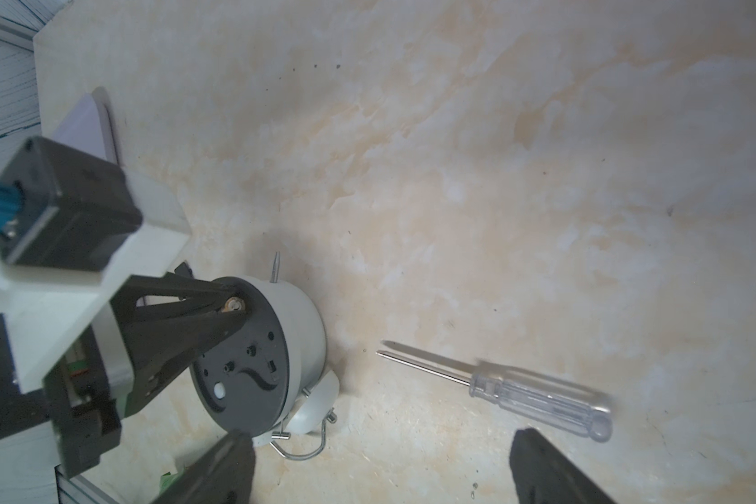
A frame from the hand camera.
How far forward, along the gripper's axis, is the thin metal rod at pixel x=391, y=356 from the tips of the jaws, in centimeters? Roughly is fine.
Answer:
~11 centimeters
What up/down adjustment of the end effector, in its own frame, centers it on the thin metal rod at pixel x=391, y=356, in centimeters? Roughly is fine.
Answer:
down by 8 centimeters
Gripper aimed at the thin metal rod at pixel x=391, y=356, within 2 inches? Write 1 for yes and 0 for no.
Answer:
0
